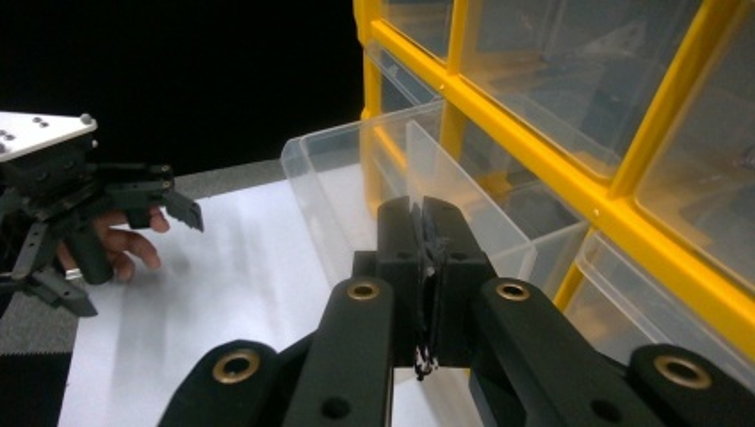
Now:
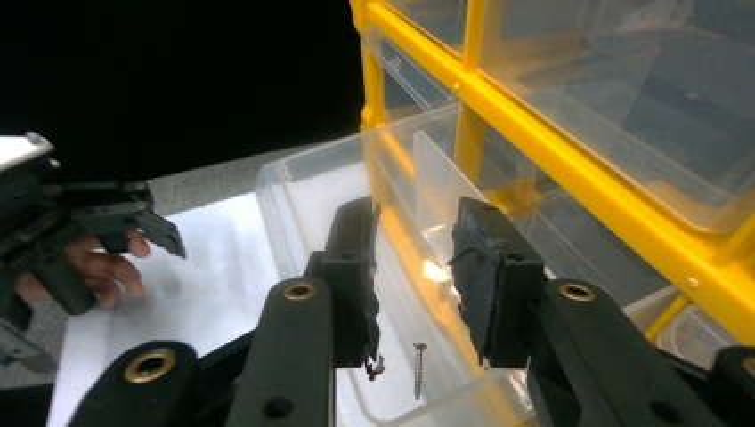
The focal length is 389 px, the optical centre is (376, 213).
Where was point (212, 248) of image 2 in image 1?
[219, 233]
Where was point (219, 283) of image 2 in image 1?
[225, 264]
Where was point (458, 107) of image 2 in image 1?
[443, 103]
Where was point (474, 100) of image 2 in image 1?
[456, 98]
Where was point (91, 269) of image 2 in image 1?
[112, 244]
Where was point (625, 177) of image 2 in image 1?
[558, 147]
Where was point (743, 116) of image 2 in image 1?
[619, 99]
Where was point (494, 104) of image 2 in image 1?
[470, 99]
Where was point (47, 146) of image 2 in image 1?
[93, 126]
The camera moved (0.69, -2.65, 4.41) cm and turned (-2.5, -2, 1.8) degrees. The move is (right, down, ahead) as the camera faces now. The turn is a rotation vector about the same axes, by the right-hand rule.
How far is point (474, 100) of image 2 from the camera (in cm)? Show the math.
Same point in image 1: (456, 98)
Lens distortion: small
Without the rotation = (456, 98) rotated by (2.5, 2, -1.8) degrees = (467, 76)
Parallax in y = 76 - 100 = -24 px
Pixels from centre = 76 - 213 = -137 px
Depth = (focal length × move down - pixels from centre × move ahead) / parallax = (389 × (-2.65) - (-137) × 4.41) / (-24) = (-1030.85 - (-604.17)) / (-24) = -426.68 / (-24) = 17.8 cm
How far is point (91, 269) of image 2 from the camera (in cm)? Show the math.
Same point in image 1: (112, 244)
Lens distortion: small
Without the rotation = (112, 244) rotated by (2.5, 2, -1.8) degrees = (133, 234)
Parallax in x = 133 - 91 = 42 px
Pixels from centre = 133 - 376 = -243 px
Depth = (focal length × move right - pixels from centre × move ahead) / parallax = (389 × 0.69 - (-243) × 4.41) / 42 = (268.41 - (-1071.63)) / 42 = 1340.04 / 42 = 31.9 cm
